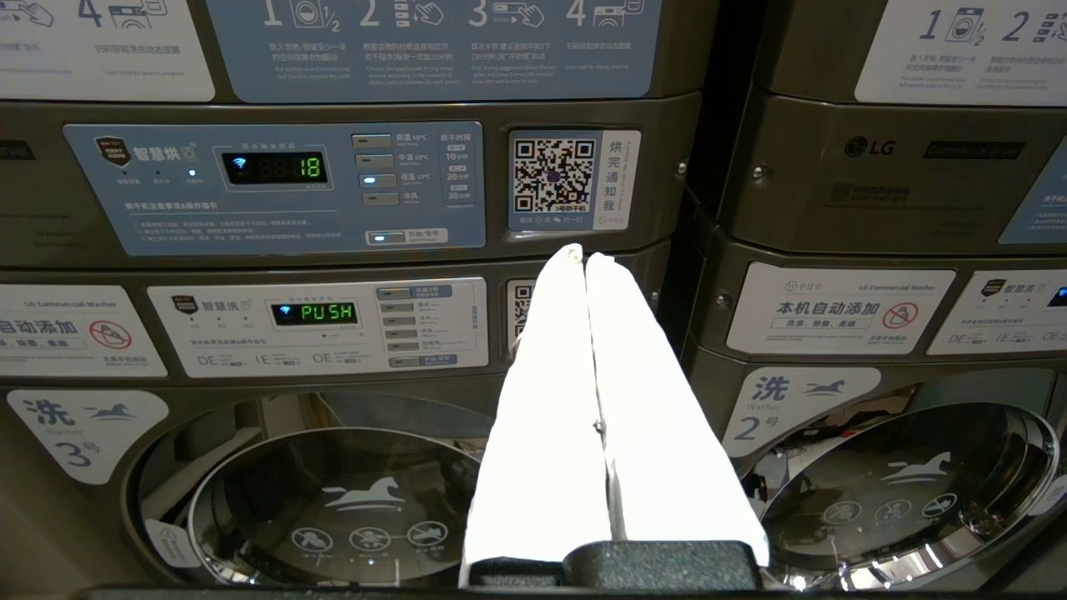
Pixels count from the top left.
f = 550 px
What's the overall length of the control panels?
Roughly 27.9 cm at its longest.
